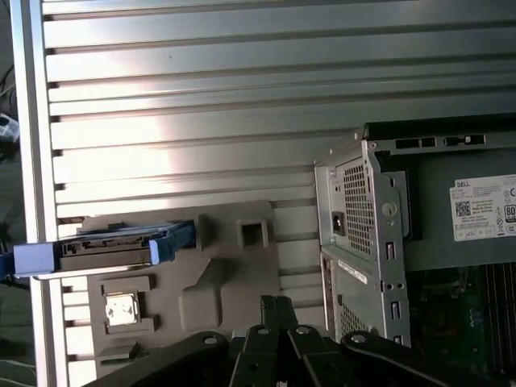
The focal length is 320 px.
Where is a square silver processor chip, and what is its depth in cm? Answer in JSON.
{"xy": [121, 305], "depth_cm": 34.9}
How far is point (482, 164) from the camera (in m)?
0.22
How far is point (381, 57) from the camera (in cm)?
37.9
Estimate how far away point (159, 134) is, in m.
0.37
